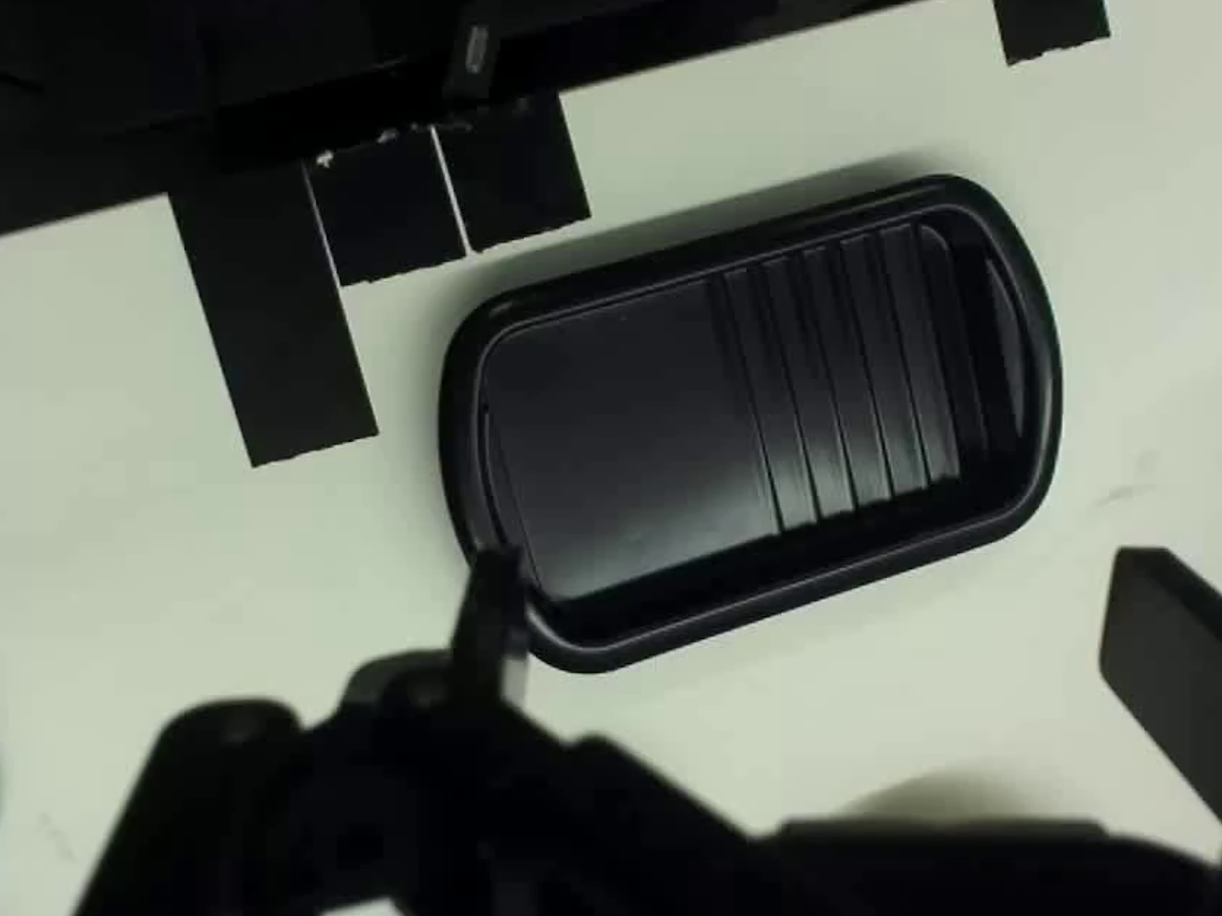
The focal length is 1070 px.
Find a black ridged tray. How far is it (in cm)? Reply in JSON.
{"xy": [747, 420], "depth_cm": 45.0}
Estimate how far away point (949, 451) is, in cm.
47.0
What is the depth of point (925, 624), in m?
0.484
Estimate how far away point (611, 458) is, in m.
0.441
